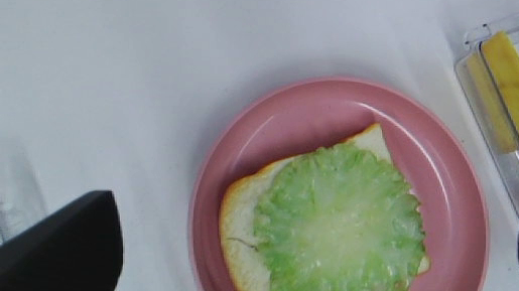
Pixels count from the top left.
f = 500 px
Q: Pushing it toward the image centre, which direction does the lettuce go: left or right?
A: left
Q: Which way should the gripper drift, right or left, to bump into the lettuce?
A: right
